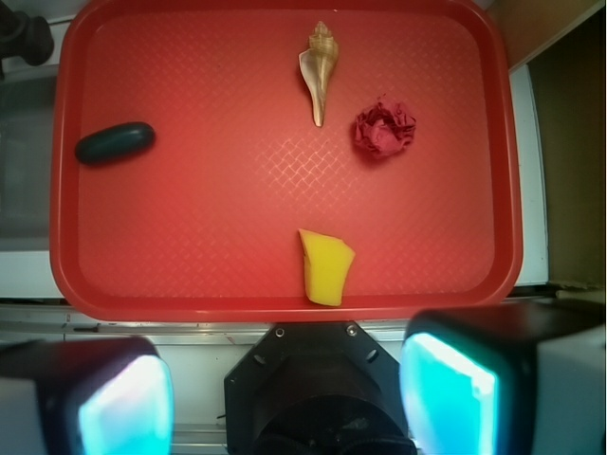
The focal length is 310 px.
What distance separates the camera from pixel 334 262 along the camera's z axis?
0.855 ft

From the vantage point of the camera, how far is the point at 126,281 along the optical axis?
10.96 inches

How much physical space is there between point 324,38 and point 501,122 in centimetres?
18.1

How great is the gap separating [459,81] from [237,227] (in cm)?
25.3

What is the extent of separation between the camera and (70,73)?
275mm

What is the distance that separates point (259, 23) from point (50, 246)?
11.07 inches

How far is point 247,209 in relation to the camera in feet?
0.926

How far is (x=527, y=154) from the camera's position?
296 mm

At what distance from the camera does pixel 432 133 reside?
28.6cm

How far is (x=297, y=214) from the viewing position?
11.12 inches

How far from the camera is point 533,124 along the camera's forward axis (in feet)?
0.974

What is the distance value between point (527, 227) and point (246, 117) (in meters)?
0.291

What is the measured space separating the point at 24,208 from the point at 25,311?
0.102 meters

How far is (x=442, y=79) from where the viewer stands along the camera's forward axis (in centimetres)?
28.8

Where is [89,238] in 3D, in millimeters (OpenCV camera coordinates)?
(-183, 6, 280)

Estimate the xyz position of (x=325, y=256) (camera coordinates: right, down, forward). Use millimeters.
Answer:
(31, 20, 261)

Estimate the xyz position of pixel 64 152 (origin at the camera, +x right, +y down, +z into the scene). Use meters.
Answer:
(-0.203, -0.073, 0.272)

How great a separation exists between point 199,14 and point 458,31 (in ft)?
0.833
